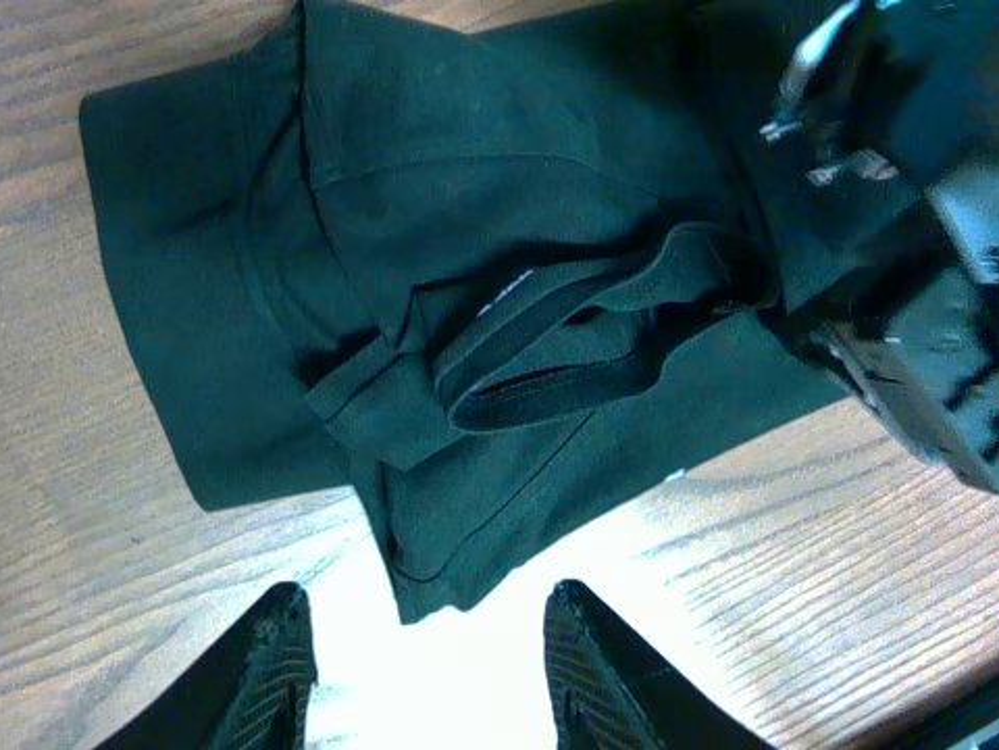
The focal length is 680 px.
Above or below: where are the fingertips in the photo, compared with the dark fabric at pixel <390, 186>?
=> below
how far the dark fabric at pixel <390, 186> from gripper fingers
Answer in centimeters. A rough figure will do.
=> ~21 cm
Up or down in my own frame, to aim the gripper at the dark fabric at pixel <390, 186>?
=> up
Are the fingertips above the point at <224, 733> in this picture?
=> yes
